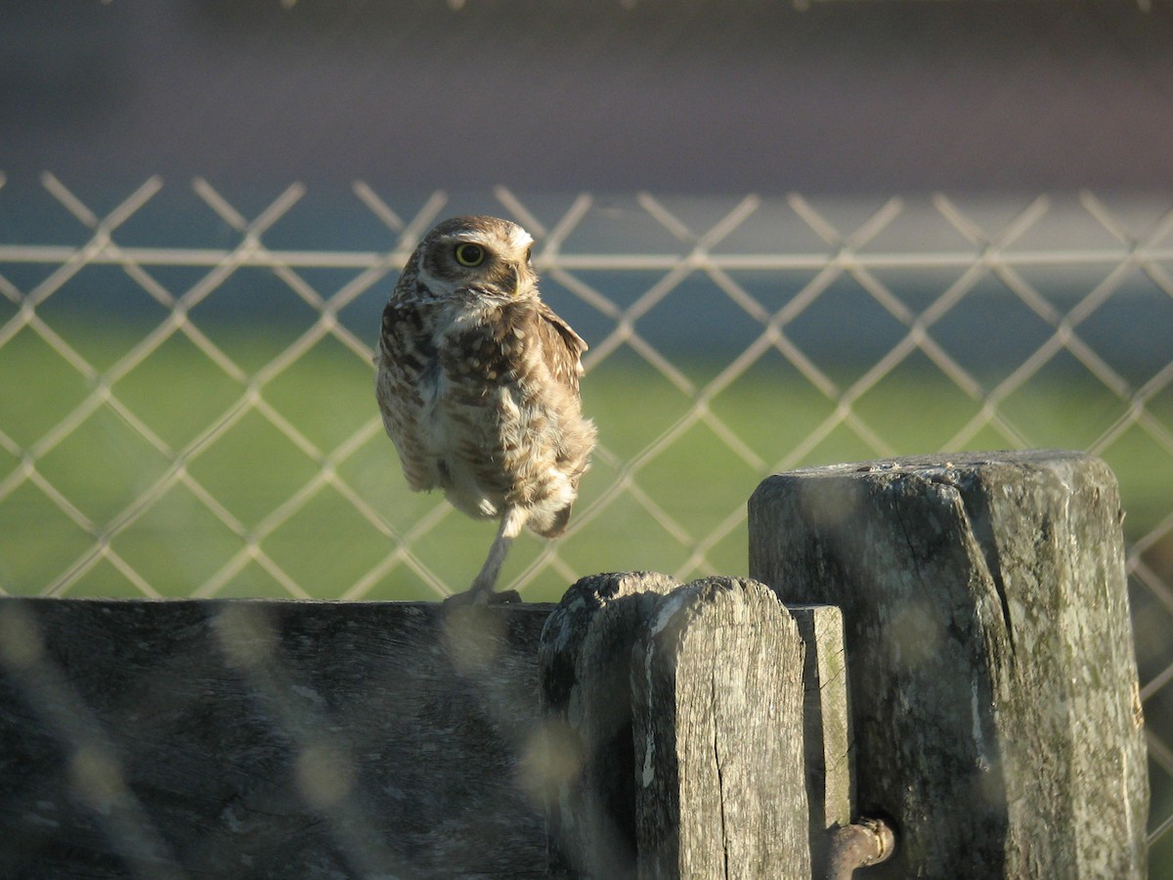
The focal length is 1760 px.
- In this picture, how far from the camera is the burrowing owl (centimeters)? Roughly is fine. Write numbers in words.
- One hundred centimetres
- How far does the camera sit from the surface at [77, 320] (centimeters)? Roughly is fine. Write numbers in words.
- One hundred twelve centimetres
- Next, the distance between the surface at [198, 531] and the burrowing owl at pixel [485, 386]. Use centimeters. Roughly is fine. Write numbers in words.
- Twenty-five centimetres
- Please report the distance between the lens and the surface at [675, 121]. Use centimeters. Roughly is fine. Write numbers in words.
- One hundred fifteen centimetres
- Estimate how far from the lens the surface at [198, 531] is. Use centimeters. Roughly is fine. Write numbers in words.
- One hundred thirteen centimetres
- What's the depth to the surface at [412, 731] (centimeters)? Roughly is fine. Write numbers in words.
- Sixty-four centimetres
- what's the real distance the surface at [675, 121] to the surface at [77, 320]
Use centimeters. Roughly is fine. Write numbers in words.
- Forty-one centimetres
